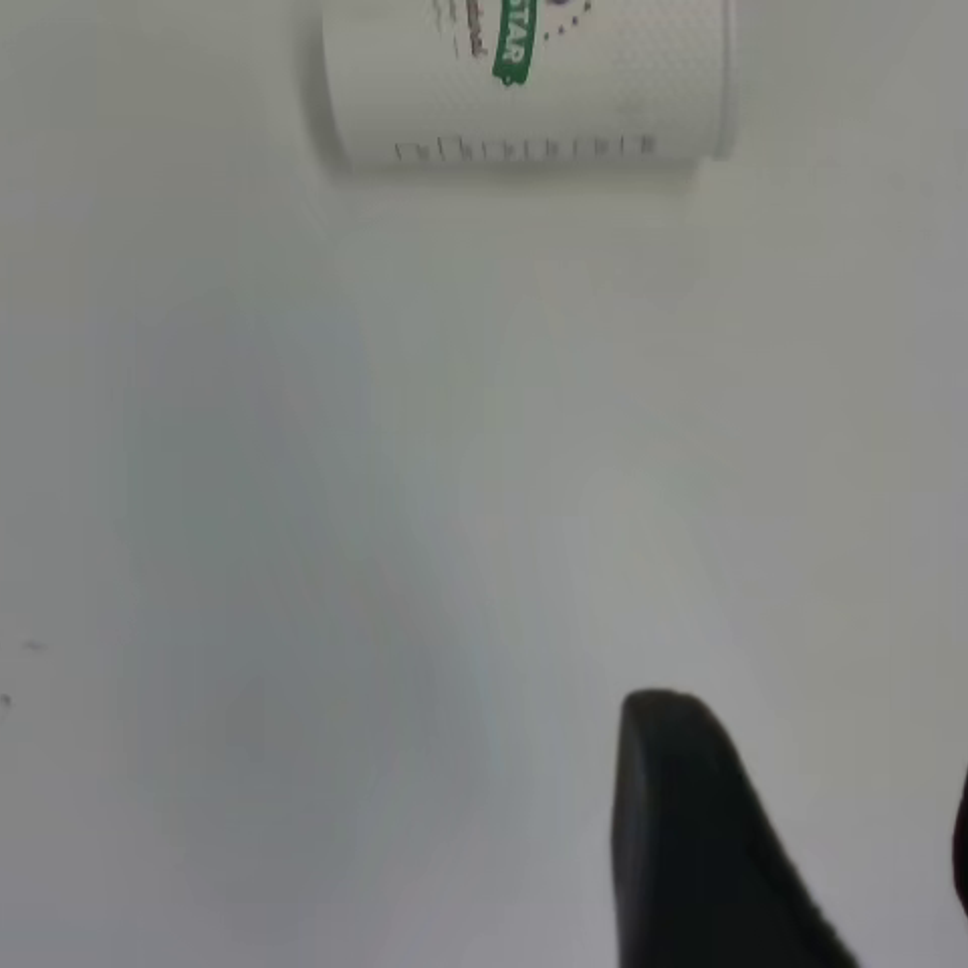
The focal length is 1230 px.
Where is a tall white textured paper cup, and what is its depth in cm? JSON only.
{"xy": [438, 81], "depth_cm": 39.1}
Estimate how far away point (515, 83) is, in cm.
38.6
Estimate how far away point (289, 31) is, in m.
0.460
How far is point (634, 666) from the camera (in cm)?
42.6
